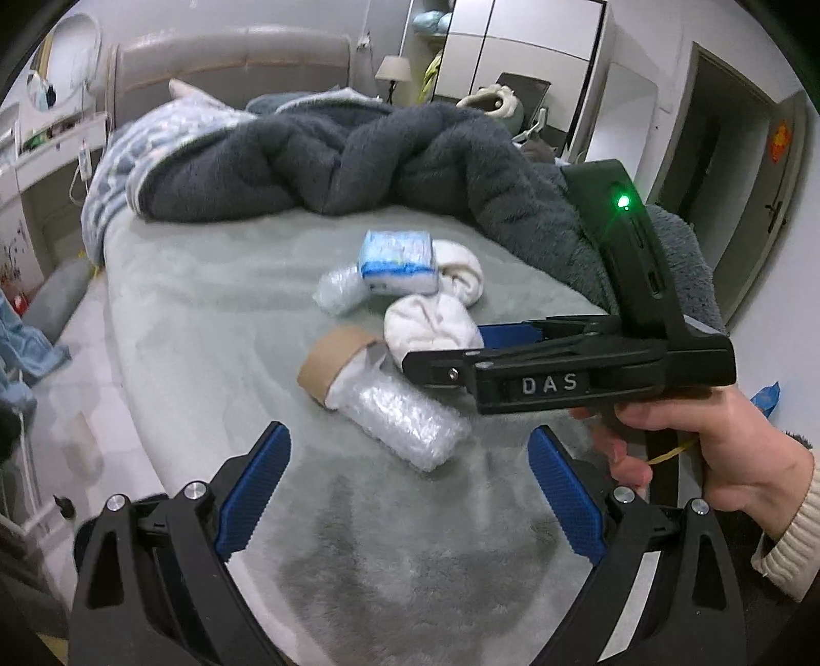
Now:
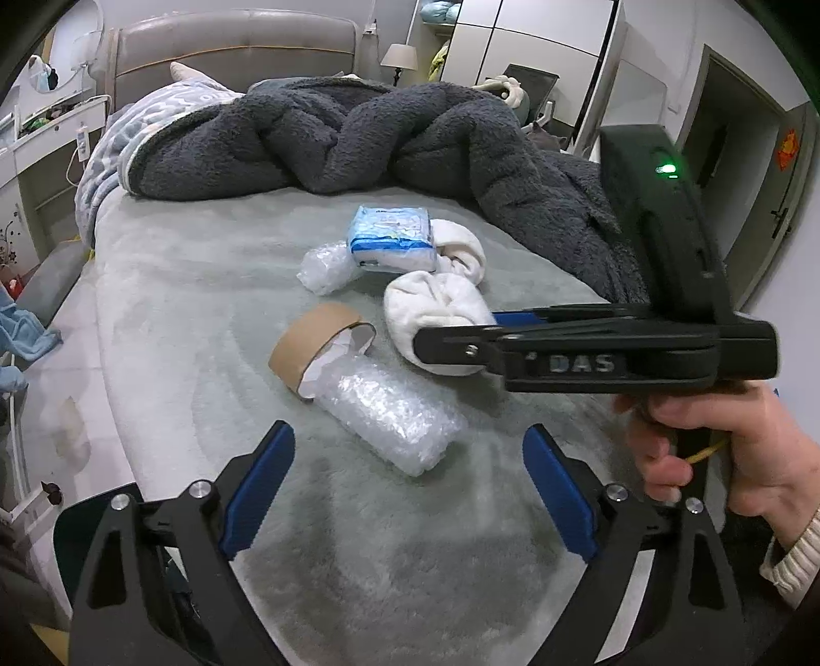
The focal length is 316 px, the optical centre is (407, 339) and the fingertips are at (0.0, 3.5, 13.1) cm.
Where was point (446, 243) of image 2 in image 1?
[447, 264]
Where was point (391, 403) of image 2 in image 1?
[406, 409]
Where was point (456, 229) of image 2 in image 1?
[456, 250]
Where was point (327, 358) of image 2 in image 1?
[347, 373]
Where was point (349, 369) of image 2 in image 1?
[368, 381]
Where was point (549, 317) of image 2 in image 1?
[543, 328]
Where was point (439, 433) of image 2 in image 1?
[447, 433]
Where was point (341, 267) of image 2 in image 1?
[353, 289]
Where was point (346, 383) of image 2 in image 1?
[366, 395]
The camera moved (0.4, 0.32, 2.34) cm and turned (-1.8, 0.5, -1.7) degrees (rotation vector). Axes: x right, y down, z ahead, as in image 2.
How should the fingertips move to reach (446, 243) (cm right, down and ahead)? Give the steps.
Match in image 1: (447, 264)
Lens distortion: too large to triangulate
Estimated depth ≈ 22.7 cm
Right of the camera ≈ 2.9 cm
Down from the camera ≈ -7.2 cm
Offset = (right, down, depth) − fingertips = (2.9, -7.2, 22.7) − (0.0, 3.5, 13.1) = (2.9, -10.7, 9.6) cm
If I closed now, would that point be between the fingertips? no
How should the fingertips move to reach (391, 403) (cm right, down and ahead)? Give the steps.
Match in image 1: (406, 409)
Lens distortion: small
With the camera's turn undone = (406, 409) rotated by (1.8, -0.5, 1.7) degrees = (401, 399)
Parallax in x = 401 − 391 = 10 px
Pixels from centre = 401 − 407 = -6 px
Depth = (focal length × move right − pixels from centre × move ahead) / parallax = (316 × 0.4 − (-6) × 2.34) / 10 = (126.4 − (-14.04)) / 10 = 140.44 / 10 = 14.0 cm
Right of the camera = (x − centre x) × depth / focal length = (391 − 407) × 14.0 / 316 = -0.7 cm
Down from the camera = (y − centre y) × depth / focal length = (403 − 339) × 14.0 / 316 = 2.8 cm
Offset = (right, down, depth) − fingertips = (-0.7, 2.8, 14.0) − (0.0, 3.5, 13.1) = (-0.7, -0.7, 0.9) cm
If I closed now, would that point be between the fingertips? maybe
